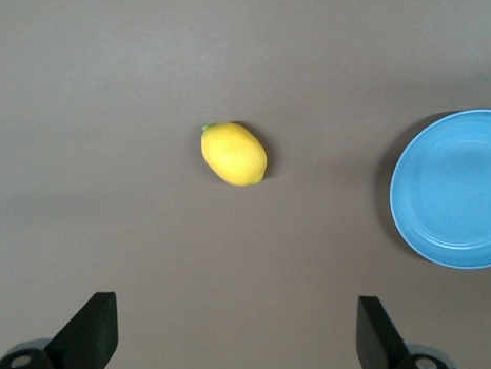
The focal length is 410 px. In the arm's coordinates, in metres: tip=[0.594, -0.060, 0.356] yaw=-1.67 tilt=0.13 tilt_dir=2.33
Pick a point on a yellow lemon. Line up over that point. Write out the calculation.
Yellow lemon: at (235, 154)
Going straight down, the gripper lands at: (279, 158)
Offset right in the image: about -0.048 m
Offset up in the image: about 0.014 m
Image right, in the arm's axes = (cos(yaw), sin(yaw)) = (cos(-1.67), sin(-1.67)) = (-0.099, -0.995)
Image up, in the arm's axes = (-sin(yaw), cos(yaw)) = (0.995, -0.099)
Move = offset right * image right + offset up * image up = -0.048 * (-0.099, -0.995) + 0.014 * (0.995, -0.099) = (0.019, 0.046) m
Target = tip + move = (0.594, -0.060) + (0.019, 0.046) = (0.613, -0.014) m
Length of the move = sqrt(0.019^2 + 0.046^2) = 0.050 m
Lined up before moving (within 0.02 m)? 0.050 >= 0.02, so no
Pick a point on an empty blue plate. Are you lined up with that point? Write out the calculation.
Empty blue plate: at (475, 190)
Going straight down, the gripper lands at: (279, 158)
Offset right in the image: about 0.239 m
Offset up in the image: about -0.040 m
Image right, in the arm's axes = (cos(yaw), sin(yaw)) = (cos(-1.67), sin(-1.67)) = (-0.099, -0.995)
Image up, in the arm's axes = (-sin(yaw), cos(yaw)) = (0.995, -0.099)
Move = offset right * image right + offset up * image up = 0.239 * (-0.099, -0.995) + (-0.040) * (0.995, -0.099) = (-0.063, -0.234) m
Target = tip + move = (0.594, -0.060) + (-0.063, -0.234) = (0.531, -0.294) m
Length of the move = sqrt((-0.063)^2 + (-0.234)^2) = 0.242 m
Lined up (within 0.02 m)? 0.242 >= 0.02, so no
